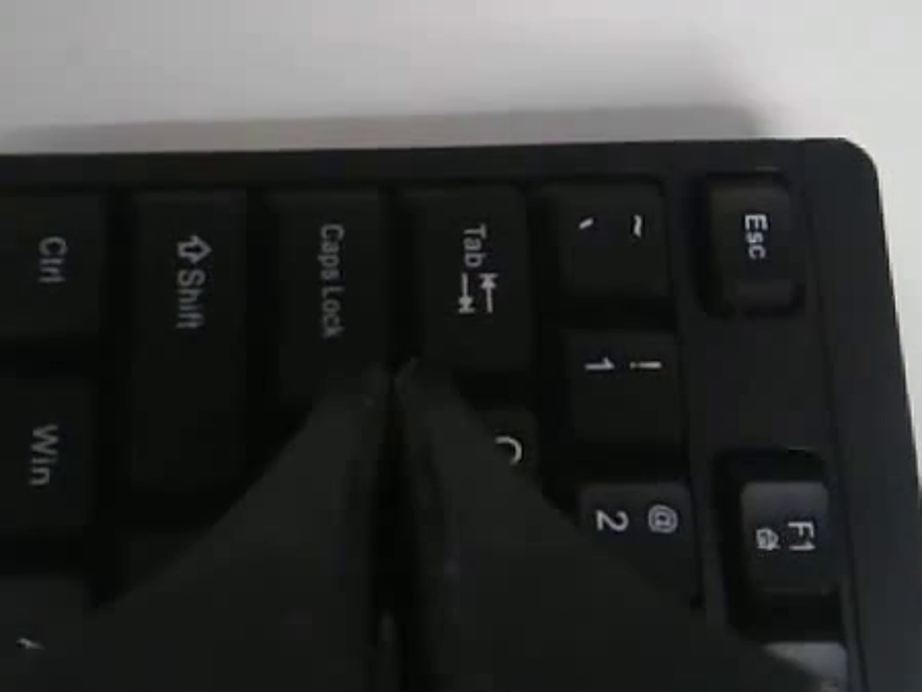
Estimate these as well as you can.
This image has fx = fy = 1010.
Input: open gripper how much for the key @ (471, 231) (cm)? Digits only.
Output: 1.5
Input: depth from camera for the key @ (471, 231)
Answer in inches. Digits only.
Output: 5.4
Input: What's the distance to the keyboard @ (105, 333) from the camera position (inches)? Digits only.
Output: 5.3
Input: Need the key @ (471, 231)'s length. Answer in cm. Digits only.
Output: 2.5
